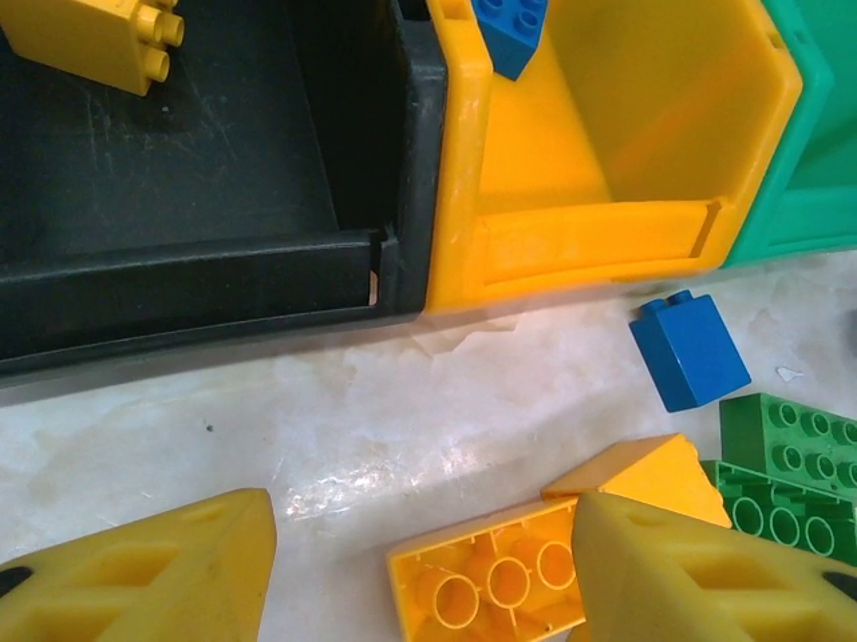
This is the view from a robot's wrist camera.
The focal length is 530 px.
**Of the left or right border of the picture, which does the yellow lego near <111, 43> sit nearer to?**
Left.

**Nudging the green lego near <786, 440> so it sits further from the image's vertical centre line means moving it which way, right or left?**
Right.

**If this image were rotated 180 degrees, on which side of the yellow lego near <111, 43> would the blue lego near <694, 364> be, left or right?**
Left.

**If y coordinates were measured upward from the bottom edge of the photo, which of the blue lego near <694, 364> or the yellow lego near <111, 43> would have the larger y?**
The yellow lego.

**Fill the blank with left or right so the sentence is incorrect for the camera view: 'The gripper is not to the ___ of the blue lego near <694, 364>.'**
Left.

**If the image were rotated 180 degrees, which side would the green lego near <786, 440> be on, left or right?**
Left.

